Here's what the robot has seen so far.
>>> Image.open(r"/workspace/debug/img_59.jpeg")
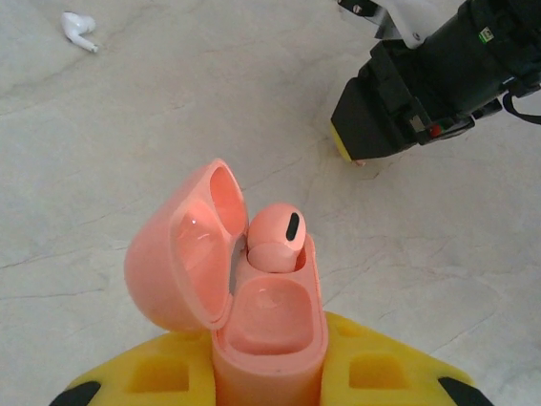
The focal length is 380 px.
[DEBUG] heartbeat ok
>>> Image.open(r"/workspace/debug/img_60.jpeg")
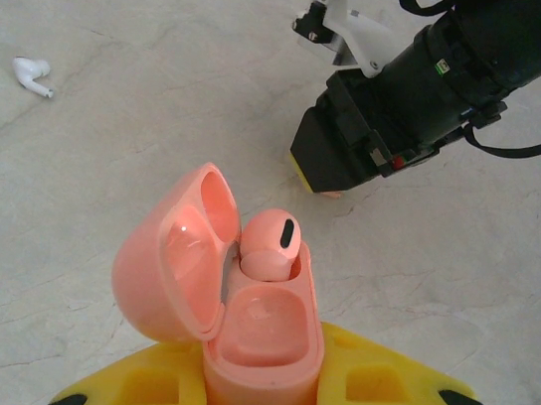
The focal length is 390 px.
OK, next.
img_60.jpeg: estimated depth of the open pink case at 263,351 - 6.6 cm.
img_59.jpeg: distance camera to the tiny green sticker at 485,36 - 20.2 cm.
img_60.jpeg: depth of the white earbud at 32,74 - 26.4 cm.
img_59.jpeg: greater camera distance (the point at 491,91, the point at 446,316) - The point at 446,316.
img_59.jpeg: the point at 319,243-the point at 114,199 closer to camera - The point at 114,199.
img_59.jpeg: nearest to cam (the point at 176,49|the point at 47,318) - The point at 47,318.
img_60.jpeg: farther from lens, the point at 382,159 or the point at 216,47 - The point at 216,47.
